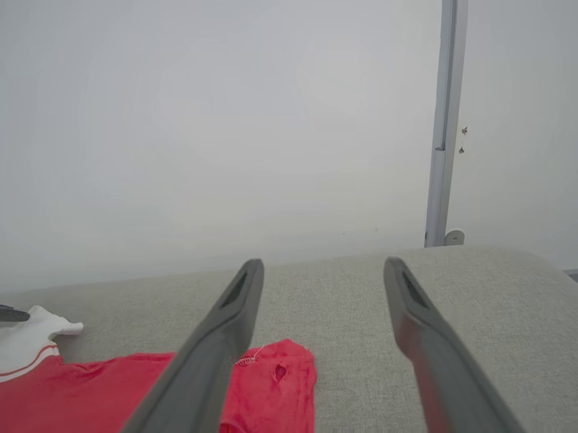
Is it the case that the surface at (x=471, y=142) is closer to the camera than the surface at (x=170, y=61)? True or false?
False.
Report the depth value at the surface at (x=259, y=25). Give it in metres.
Roughly 0.444 m.
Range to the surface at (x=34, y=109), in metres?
Roughly 0.512 m.
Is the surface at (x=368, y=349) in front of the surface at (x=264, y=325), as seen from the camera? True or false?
True.
